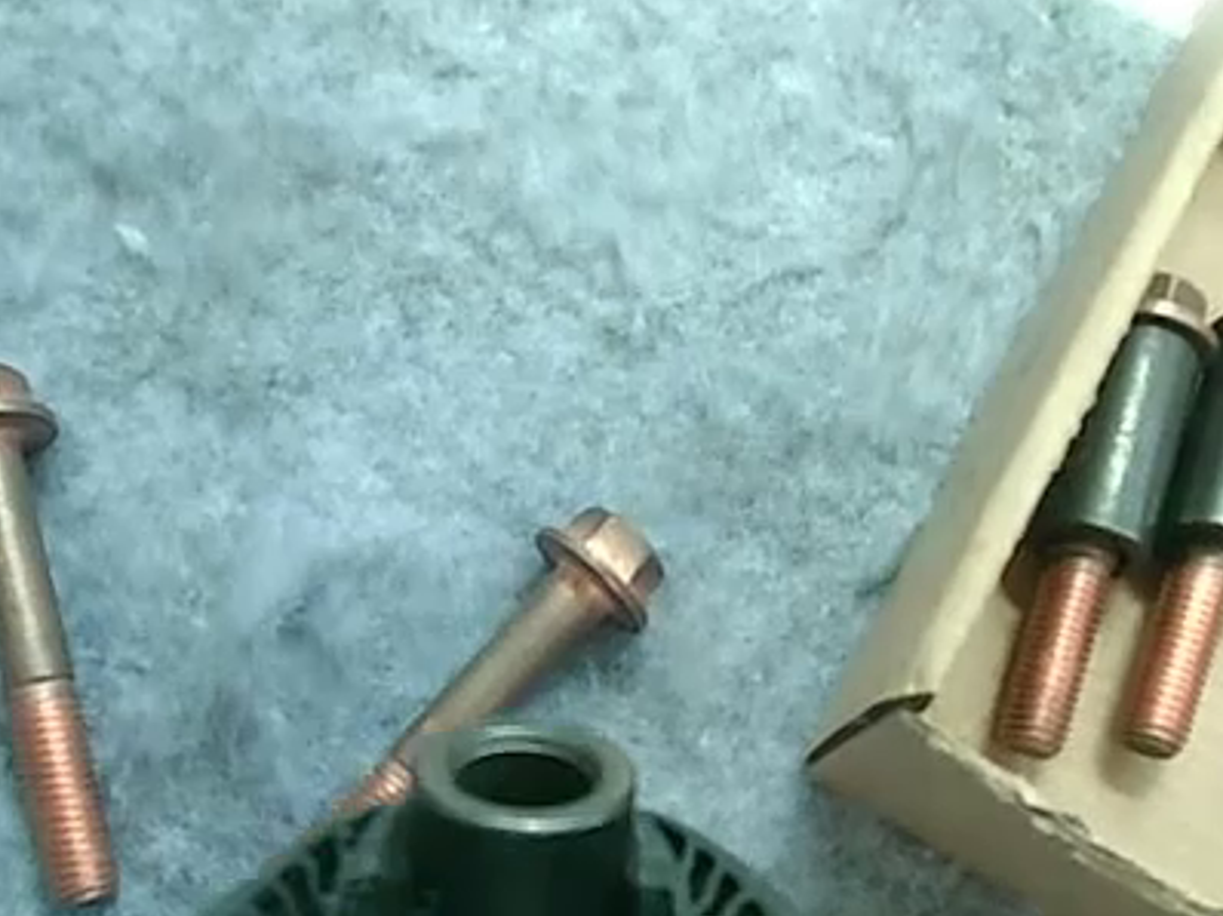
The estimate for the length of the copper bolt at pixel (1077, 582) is 31mm.
